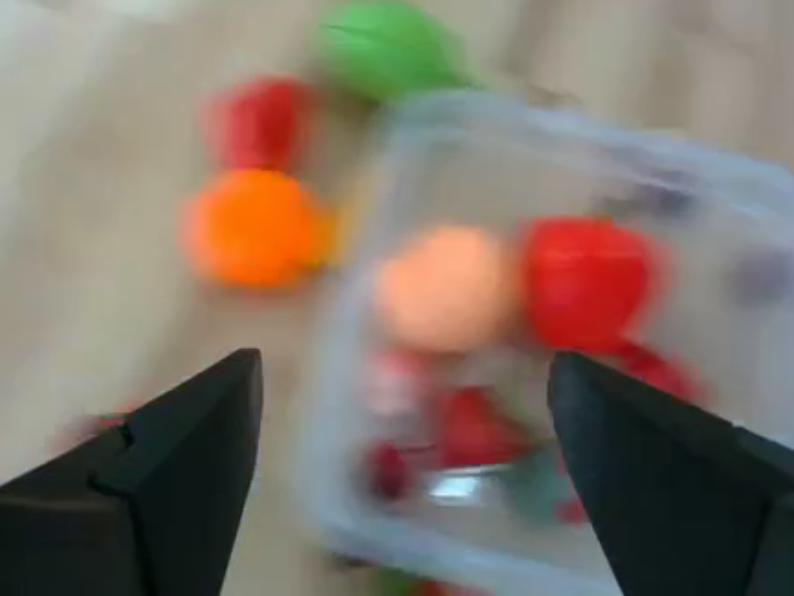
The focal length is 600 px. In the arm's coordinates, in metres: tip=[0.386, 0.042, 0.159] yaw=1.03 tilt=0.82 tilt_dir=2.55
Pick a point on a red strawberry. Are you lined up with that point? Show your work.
Red strawberry: at (481, 441)
Where the gripper would land, going straight down: (361, 485)
Error right in the image ~ 0.048 m
Error up in the image ~ 0.015 m
Image right, in the arm's axes = (cos(yaw), sin(yaw)) = (cos(1.03), sin(1.03)) = (0.515, 0.857)
Image up, in the arm's axes = (-sin(yaw), cos(yaw)) = (-0.857, 0.515)
Move = error right * image right + error up * image up = 0.048 * (0.515, 0.857) + 0.015 * (-0.857, 0.515) = (0.012, 0.049) m
Goal = tip + move = (0.386, 0.042) + (0.012, 0.049) = (0.398, 0.091) m
Distance to move = sqrt(0.012**2 + 0.049**2) = 0.050 m
Lined up (within 0.02 m)? 0.050 >= 0.02, so no
